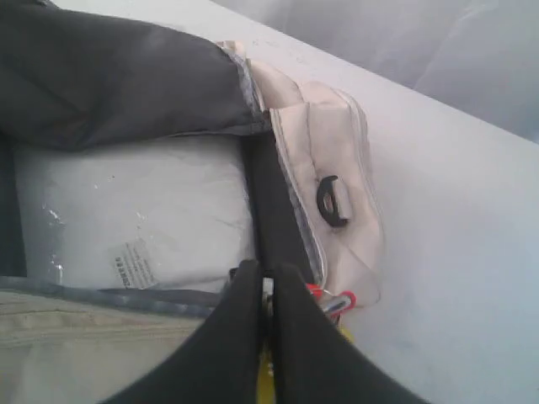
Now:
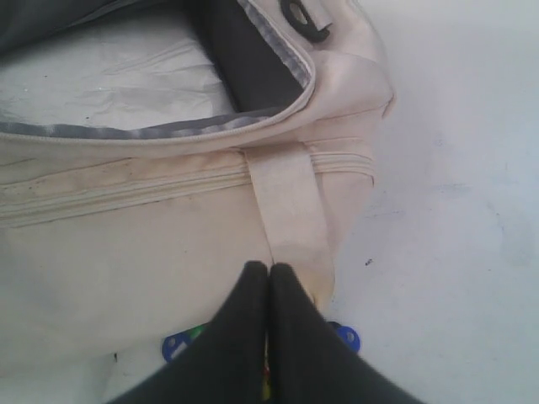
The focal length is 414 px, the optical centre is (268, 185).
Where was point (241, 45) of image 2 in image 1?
[276, 203]
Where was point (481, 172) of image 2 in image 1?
[435, 338]
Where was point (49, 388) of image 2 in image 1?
out of view
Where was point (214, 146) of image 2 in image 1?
hidden
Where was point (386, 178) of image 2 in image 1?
[359, 321]
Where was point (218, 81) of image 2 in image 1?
[249, 217]
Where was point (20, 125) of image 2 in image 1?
[105, 296]
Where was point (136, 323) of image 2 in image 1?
out of view
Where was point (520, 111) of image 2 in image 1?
[482, 291]
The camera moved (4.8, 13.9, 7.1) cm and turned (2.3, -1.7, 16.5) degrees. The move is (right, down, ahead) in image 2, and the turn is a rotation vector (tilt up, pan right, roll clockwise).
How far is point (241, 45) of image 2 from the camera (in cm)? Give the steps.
In image 1: (276, 203)
Lens distortion: small
Corrected for the turn = (276, 203) rotated by (-2.3, 1.7, -16.5) degrees = (295, 215)
Disparity in y = 215 - 45 = 170 px
Pixels from centre = 215 - 185 = 30 px
Depth = (focal length * move down - pixels from centre * move ahead) / disparity = (414 * 13.9 - 30 * 7.1) / 170 = (5754.6 - 213) / 170 = 5541.6 / 170 = 32.6 cm
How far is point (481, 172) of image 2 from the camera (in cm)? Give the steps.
In image 1: (435, 338)
Lens distortion: small
Corrected for the turn = (435, 338) rotated by (-2.3, 1.7, -16.5) degrees = (492, 302)
Disparity in y = 302 - 172 = 130 px
Pixels from centre = 302 - 185 = 117 px
Depth = (focal length * move down - pixels from centre * move ahead) / disparity = (414 * 13.9 - 117 * 7.1) / 130 = (5754.6 - 830.7) / 130 = 4923.9 / 130 = 37.9 cm
